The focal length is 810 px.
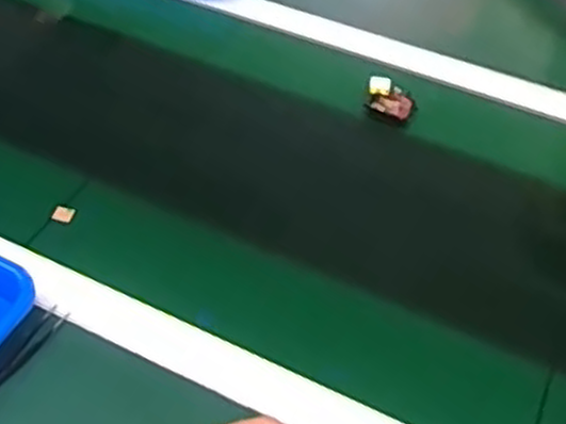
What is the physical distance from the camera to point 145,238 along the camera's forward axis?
670 mm

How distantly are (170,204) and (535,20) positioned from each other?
501 mm

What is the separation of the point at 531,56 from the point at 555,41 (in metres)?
0.03

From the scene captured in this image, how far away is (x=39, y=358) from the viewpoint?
1.856 ft

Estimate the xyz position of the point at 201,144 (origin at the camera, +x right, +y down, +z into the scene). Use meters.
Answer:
(-0.083, -0.068, 0.816)

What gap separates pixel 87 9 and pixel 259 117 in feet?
1.53

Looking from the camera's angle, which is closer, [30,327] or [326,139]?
[30,327]

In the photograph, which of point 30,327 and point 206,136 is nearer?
point 30,327

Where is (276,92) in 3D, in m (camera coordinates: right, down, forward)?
(-0.007, -0.118, 0.802)

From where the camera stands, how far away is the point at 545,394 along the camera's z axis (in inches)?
23.00

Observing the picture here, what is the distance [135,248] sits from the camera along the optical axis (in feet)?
2.18

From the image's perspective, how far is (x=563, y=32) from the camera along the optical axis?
97.8 centimetres

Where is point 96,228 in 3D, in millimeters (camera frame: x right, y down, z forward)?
(-156, 14, 665)

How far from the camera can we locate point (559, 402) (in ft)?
1.90

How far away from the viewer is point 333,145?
2.673 ft

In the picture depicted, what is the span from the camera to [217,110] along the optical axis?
2.649 ft

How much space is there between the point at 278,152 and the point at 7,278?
0.34 metres

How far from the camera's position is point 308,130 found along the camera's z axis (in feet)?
2.66

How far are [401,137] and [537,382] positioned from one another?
0.988ft

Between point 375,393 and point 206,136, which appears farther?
point 206,136

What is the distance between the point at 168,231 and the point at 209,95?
7.23 inches
